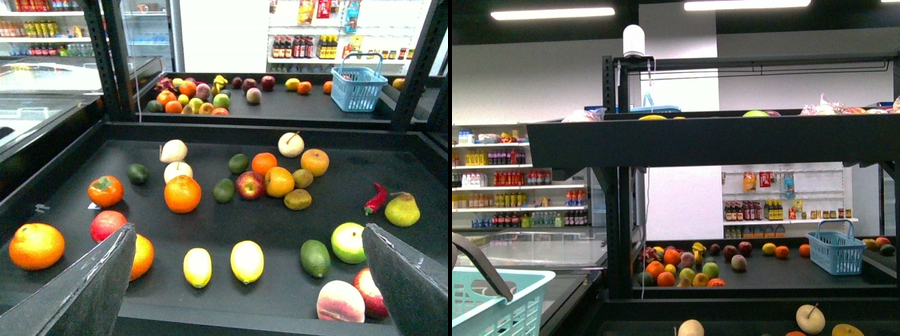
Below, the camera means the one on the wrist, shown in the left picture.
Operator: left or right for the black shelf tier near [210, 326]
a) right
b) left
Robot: b
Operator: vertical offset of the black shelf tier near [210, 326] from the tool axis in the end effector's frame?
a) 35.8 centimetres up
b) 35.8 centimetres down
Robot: b
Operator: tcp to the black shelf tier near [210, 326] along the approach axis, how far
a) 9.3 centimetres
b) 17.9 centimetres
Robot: b
